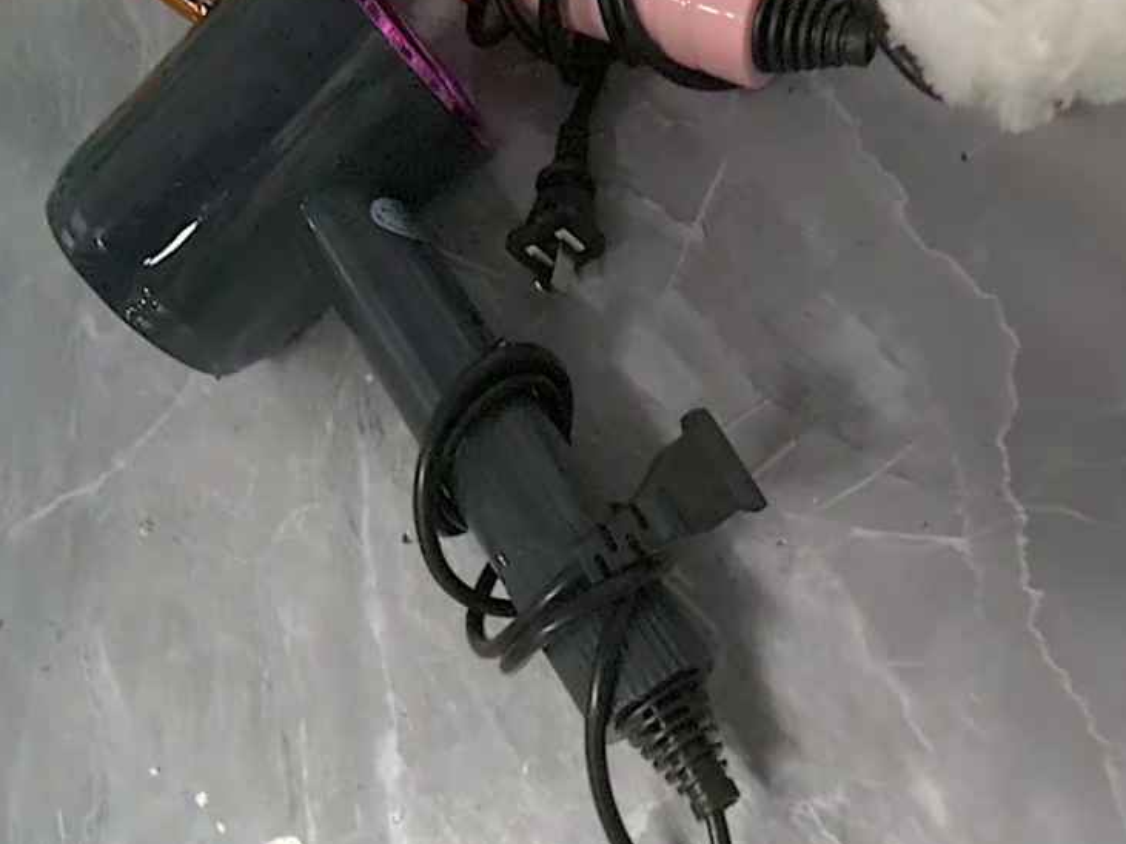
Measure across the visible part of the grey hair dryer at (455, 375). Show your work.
True size ≈ 21.6 cm
Edge pixels: (163, 59), (711, 653)
Size in the image = √((711 - 163)² + (653 - 59)²) = 808 px
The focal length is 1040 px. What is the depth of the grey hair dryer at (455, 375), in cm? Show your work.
Distance from the camera = focal length × true size / size in the image = 1040 × 21.6 / 808 = 27.8 cm
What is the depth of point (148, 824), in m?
0.324
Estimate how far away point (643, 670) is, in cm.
24.0
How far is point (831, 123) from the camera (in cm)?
29.7
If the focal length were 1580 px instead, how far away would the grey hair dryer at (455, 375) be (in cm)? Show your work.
Distance from the camera = focal length × true size / size in the image = 1580 × 21.6 / 808 = 42.2 cm
